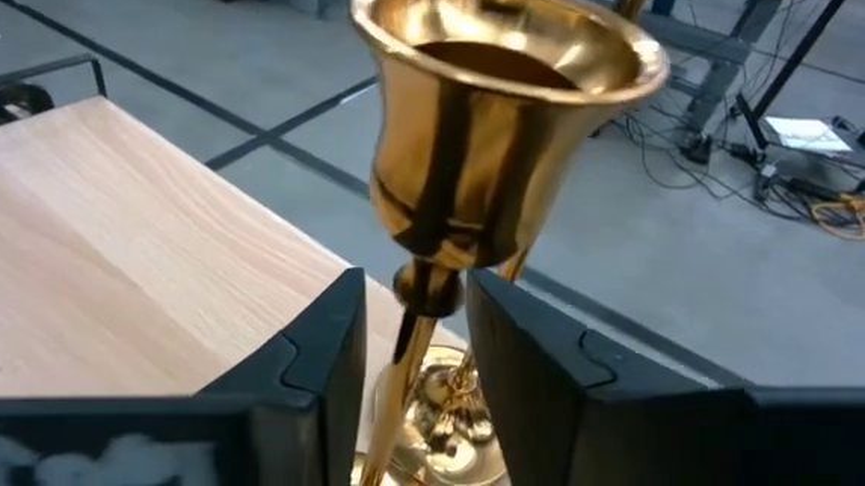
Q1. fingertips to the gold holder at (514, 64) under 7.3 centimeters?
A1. yes

